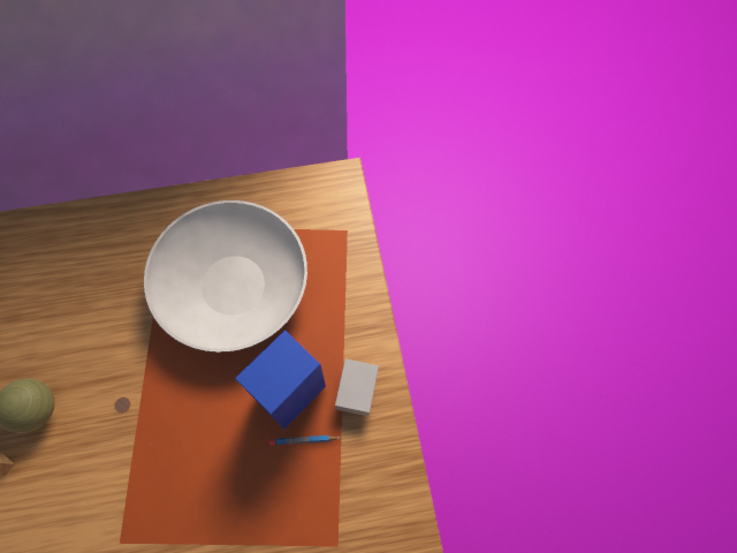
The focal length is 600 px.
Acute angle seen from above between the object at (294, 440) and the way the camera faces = 83°
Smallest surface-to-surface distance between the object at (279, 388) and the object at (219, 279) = 29 millimetres
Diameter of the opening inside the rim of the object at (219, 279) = 200 millimetres
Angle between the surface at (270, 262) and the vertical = 62°
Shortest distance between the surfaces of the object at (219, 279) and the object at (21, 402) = 150 millimetres
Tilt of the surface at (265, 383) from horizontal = 0°
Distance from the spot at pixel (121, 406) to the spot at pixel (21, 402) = 111 millimetres
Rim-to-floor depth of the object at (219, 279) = 48 millimetres
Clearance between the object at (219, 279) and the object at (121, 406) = 103 millimetres
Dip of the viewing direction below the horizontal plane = 69°
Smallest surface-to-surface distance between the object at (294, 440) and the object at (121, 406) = 182 millimetres
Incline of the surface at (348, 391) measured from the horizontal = 0°
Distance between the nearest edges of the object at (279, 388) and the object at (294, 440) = 11 millimetres
